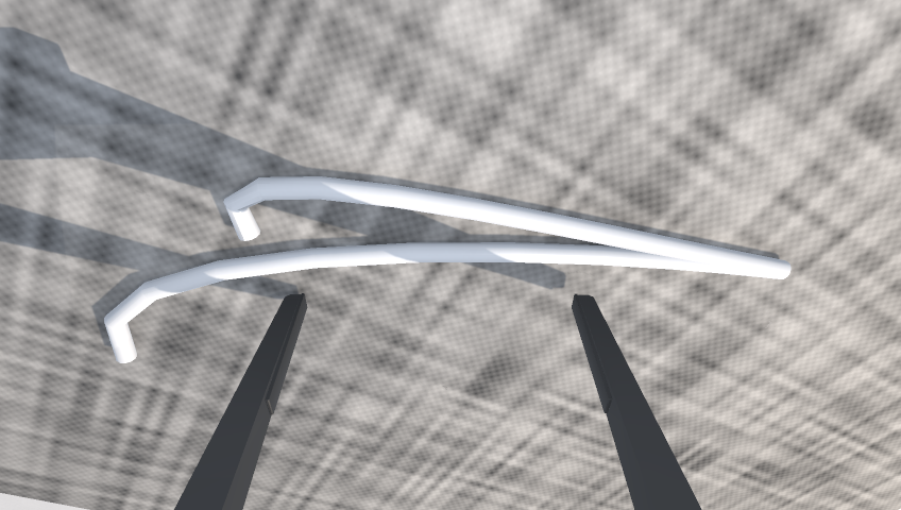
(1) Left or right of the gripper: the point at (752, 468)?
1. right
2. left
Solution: 1.
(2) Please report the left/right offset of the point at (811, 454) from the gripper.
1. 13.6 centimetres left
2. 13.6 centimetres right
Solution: 2.
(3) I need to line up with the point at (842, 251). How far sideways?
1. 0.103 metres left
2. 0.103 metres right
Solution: 2.
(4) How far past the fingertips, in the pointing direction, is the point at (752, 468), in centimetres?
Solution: 0.8 centimetres
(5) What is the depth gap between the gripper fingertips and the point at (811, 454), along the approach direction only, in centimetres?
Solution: 0.8 centimetres
